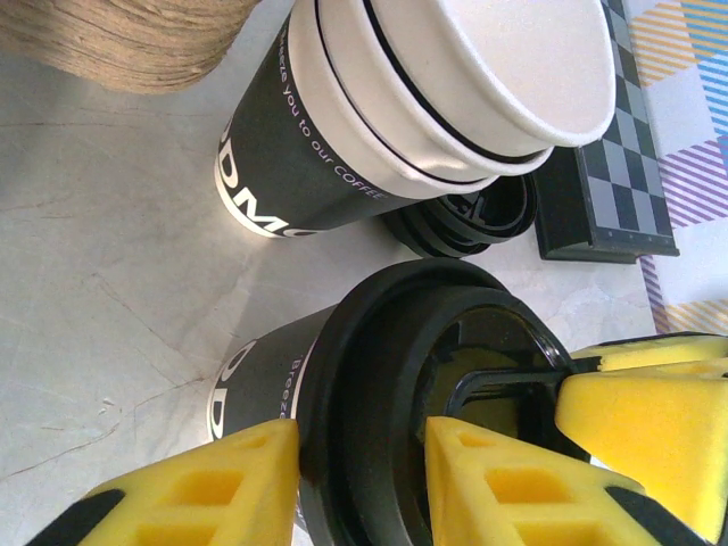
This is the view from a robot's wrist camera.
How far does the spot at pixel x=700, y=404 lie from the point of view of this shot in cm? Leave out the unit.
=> 9.5
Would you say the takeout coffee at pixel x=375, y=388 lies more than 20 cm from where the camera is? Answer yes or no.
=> no
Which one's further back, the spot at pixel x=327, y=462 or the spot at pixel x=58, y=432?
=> spot at pixel x=58, y=432
